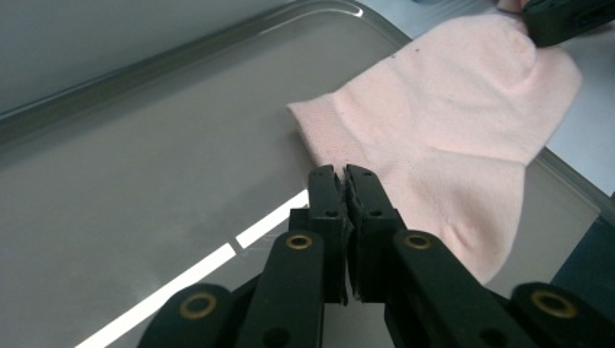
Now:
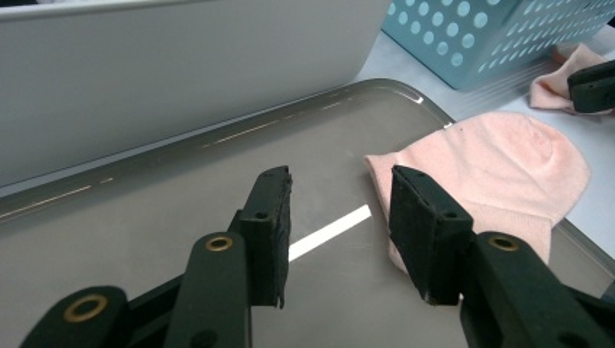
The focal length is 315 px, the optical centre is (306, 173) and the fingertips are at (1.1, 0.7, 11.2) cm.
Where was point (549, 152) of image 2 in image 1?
[531, 62]
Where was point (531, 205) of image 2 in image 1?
[504, 139]
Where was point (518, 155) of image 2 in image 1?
[491, 72]
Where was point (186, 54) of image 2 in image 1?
out of view
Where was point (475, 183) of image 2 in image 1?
[435, 119]
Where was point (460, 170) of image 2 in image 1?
[415, 106]
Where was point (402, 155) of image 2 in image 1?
[340, 96]
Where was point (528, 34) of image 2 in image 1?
out of view
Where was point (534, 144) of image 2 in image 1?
[514, 53]
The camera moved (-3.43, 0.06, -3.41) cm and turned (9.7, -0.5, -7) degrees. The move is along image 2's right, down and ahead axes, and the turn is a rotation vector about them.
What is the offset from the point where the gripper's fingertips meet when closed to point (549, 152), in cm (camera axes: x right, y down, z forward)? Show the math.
Same point in image 1: (531, 62)
Lens distortion: small
With the camera's turn undone = (531, 62) rotated by (-9.7, 0.5, 7) degrees = (535, 145)
Disparity in x = 535 - 549 = -14 px
Pixels from centre = 535 - 306 = 229 px
Depth = (focal length * move right - pixels from centre * move ahead) / disparity = (315 * (-3.43) - 229 * (-3.41)) / (-14) = (-1080.45 - (-780.89)) / (-14) = -299.56 / (-14) = 21.4 cm
Right of the camera ~ 16.7 cm
Down from the camera ~ -1.4 cm
From the fingertips = (right, down, depth) - fingertips = (16.7, -1.4, 21.4) - (1.1, 0.7, 11.2) = (15.6, -2.1, 10.2) cm
Between the fingers? no
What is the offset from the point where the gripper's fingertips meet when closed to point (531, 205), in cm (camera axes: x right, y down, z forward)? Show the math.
Same point in image 1: (504, 139)
Lens distortion: small
With the camera's turn undone = (504, 139) rotated by (-9.7, 0.5, 7) degrees = (508, 217)
Disparity in x = 508 - 531 = -23 px
Pixels from centre = 508 - 306 = 202 px
Depth = (focal length * move right - pixels from centre * move ahead) / disparity = (315 * (-3.43) - 202 * (-3.41)) / (-23) = (-1080.45 - (-688.82)) / (-23) = -391.63 / (-23) = 17.0 cm
Right of the camera ~ 12.3 cm
Down from the camera ~ 1.7 cm
From the fingertips = (right, down, depth) - fingertips = (12.3, 1.7, 17.0) - (1.1, 0.7, 11.2) = (11.2, 1.0, 5.8) cm
Between the fingers? no
